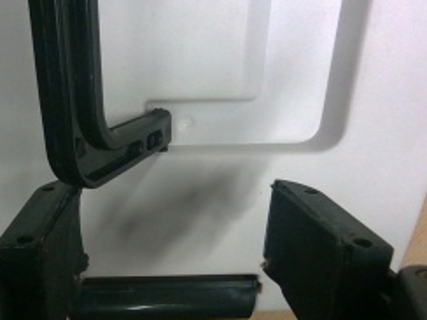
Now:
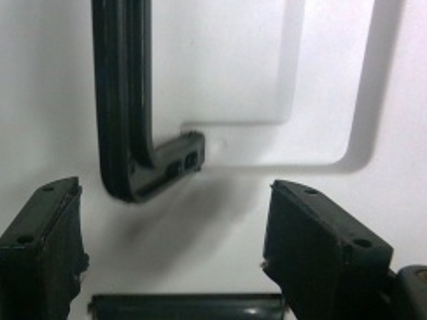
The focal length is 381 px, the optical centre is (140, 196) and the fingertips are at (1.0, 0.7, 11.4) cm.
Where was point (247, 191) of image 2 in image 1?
[218, 172]
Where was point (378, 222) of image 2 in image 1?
[351, 202]
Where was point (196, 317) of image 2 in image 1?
[169, 299]
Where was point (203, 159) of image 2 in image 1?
[169, 139]
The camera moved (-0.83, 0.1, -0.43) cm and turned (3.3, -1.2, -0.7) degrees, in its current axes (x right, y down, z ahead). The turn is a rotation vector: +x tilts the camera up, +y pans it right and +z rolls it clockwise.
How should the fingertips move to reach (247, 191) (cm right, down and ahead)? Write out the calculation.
Same point in image 1: (218, 172)
Lens distortion: small
Without the rotation = (218, 172) rotated by (-3.3, 1.2, 0.7) degrees = (226, 195)
Shift in x = 226 - 247 = -21 px
Pixels from centre = 226 - 140 = 86 px
Depth = (focal length * move right - pixels from centre * move ahead) / shift = (381 * (-0.83) - 86 * (-0.43)) / (-21) = (-316.23 - (-36.98)) / (-21) = -279.25 / (-21) = 13.3 cm
Right of the camera = (x - centre x) * depth / focal length = (247 - 140) * 13.3 / 381 = 3.7 cm
Down from the camera = (y - centre y) * depth / focal length = (191 - 196) * 13.3 / 381 = -0.2 cm
Offset = (right, down, depth) - fingertips = (3.7, -0.2, 13.3) - (1.0, 0.7, 11.4) = (2.7, -0.9, 1.9) cm
Between the fingers? no
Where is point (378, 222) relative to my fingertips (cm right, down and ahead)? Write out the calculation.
Same point in image 1: (351, 202)
Lens distortion: small, but the shift is too small to rely on once the turn is undone
Estimated depth ~ 12.5 cm
Right of the camera = (x - centre x) * depth / focal length = (378 - 140) * 12.5 / 381 = 7.8 cm
Down from the camera = (y - centre y) * depth / focal length = (222 - 196) * 12.5 / 381 = 0.9 cm
Offset = (right, down, depth) - fingertips = (7.8, 0.9, 12.5) - (1.0, 0.7, 11.4) = (6.8, 0.2, 1.1) cm
Between the fingers? no
